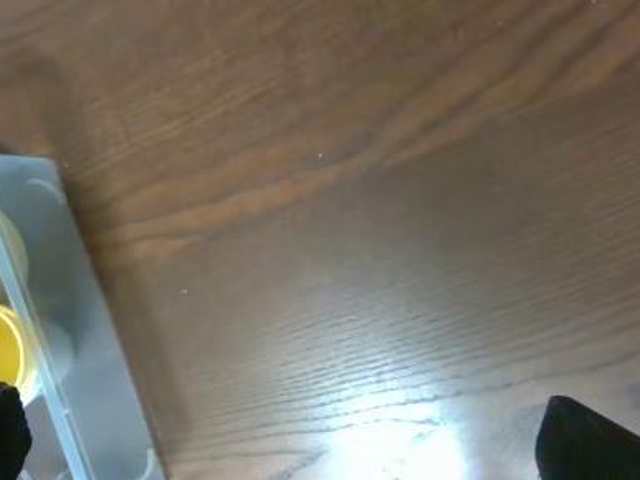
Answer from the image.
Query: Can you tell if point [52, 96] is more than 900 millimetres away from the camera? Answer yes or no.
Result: No.
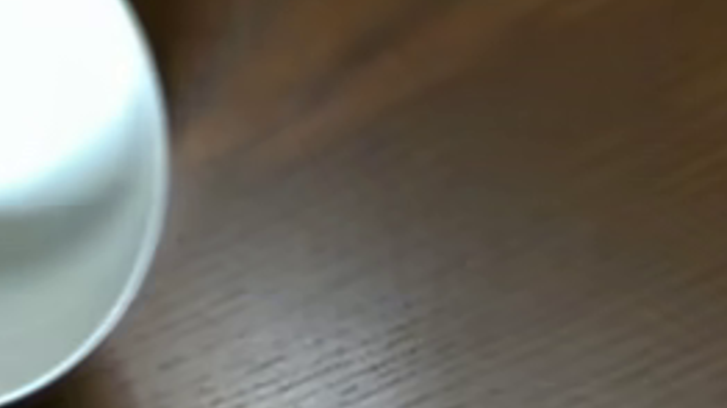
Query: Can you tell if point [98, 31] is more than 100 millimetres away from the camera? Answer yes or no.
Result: Yes.
